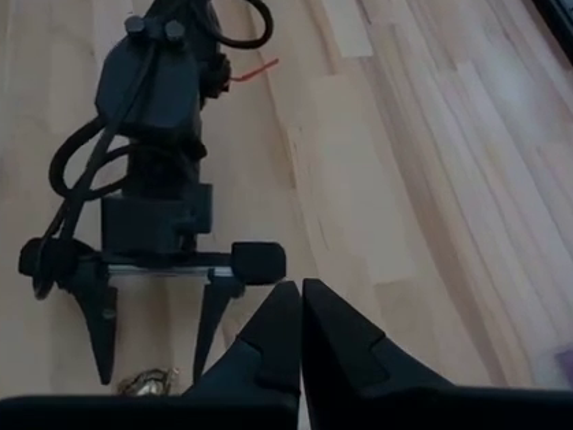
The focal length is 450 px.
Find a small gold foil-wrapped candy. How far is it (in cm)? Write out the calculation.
Location: (152, 382)
Opposite edges: (119, 384), (173, 381)
Span in the image = √((173 - 119)² + (384 - 381)²) = 54 px
True span ≈ 4.2 cm
Distance from the camera = focal length × true span / span in the image = 450 × 4.2 / 54 = 35.0 cm
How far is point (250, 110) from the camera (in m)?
0.469
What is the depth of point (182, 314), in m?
0.372
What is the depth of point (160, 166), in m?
0.298
